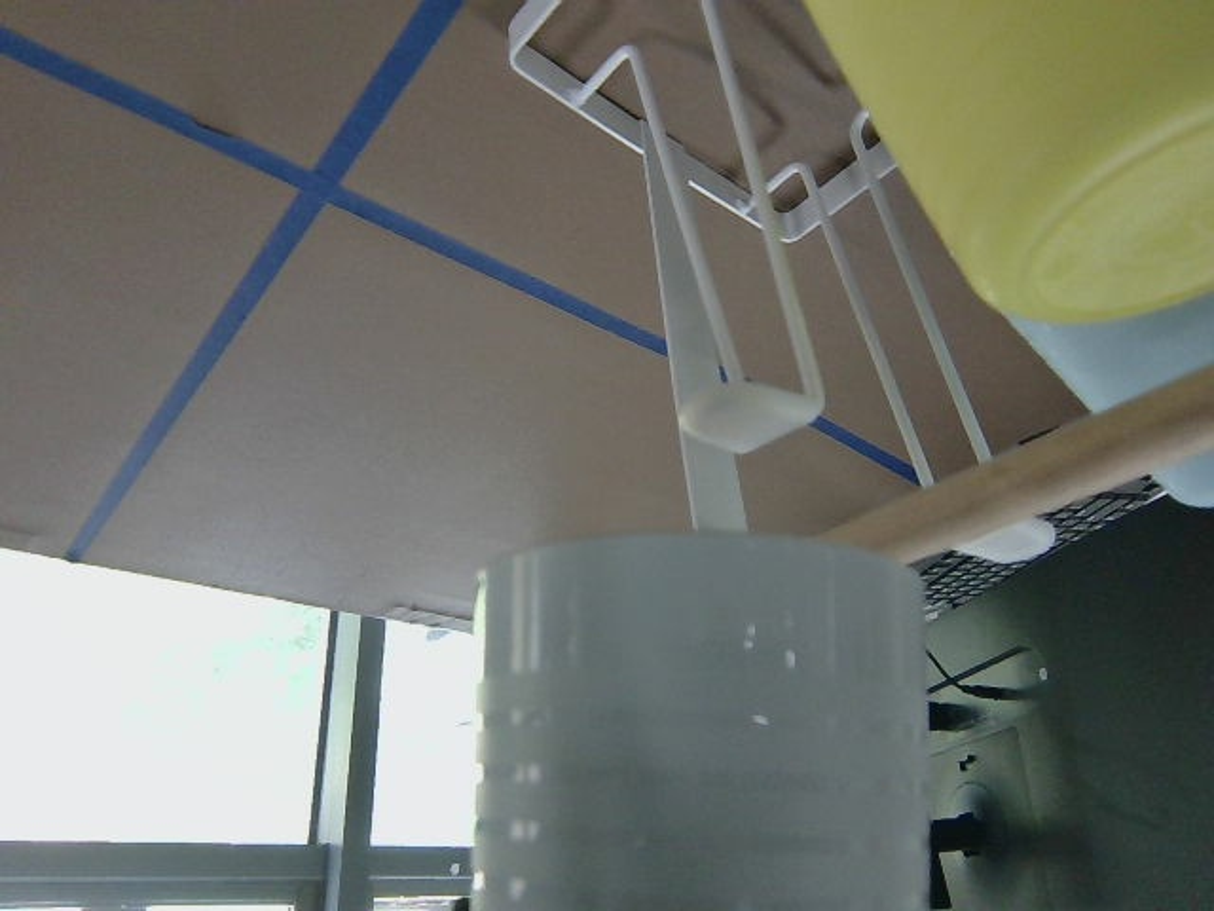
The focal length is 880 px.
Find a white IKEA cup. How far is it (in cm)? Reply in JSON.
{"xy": [700, 720], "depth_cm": 9.8}
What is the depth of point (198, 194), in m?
0.312
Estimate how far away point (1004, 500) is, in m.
0.166
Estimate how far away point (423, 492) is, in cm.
52.0
